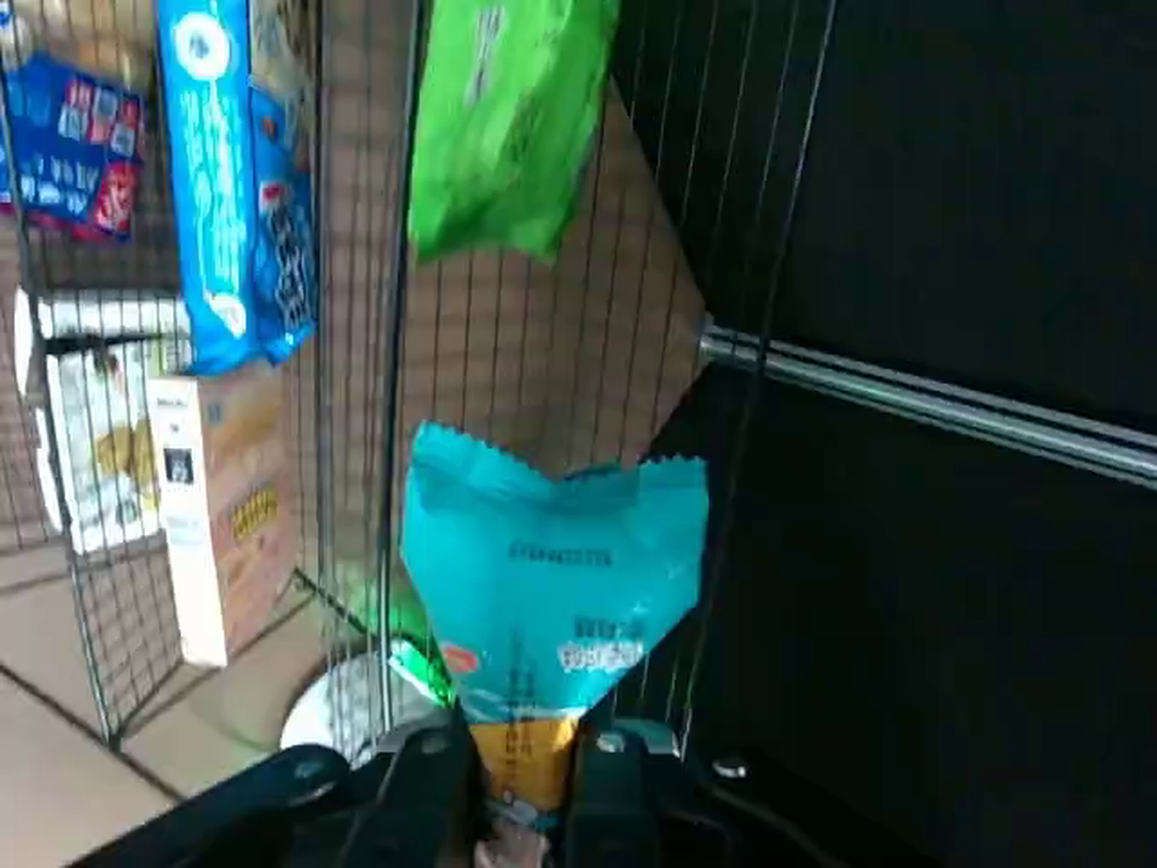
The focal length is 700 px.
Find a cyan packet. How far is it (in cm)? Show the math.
Location: (552, 590)
Edges: (516, 809), (560, 477)
Size in pixels = √((560 - 516)² + (809 - 477)²) = 335 px
Actual size ≈ 6.1 cm
Depth = focal length · actual size / size in pixels = 700 · 6.1 / 335 = 12.7 cm
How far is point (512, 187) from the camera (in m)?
0.192
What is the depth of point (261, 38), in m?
0.292
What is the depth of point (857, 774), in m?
0.666
